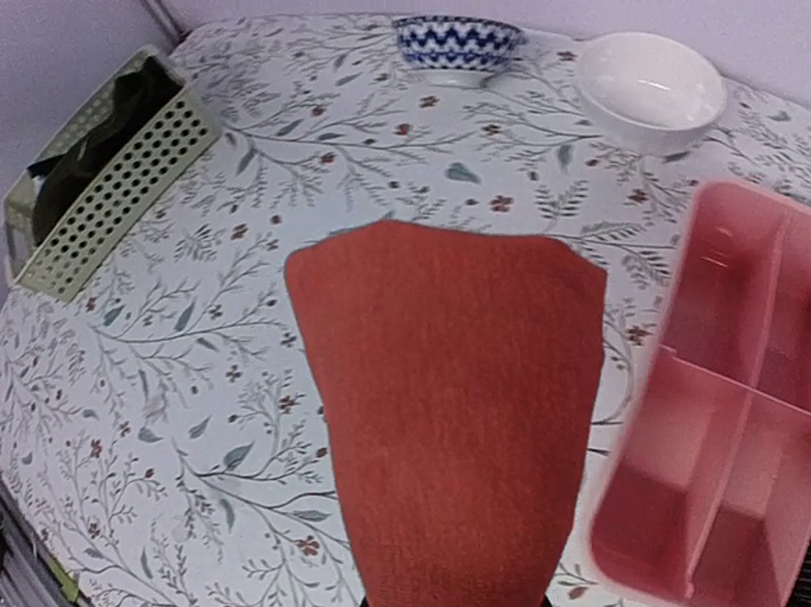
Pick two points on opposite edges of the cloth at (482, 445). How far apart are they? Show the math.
Real size ≈ 3.8 cm
Endpoints: (331, 445), (585, 445)
Size in pixels = 585 − 331 = 254 px
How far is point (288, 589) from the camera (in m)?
0.082
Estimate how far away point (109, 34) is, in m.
0.516
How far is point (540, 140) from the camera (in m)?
0.372
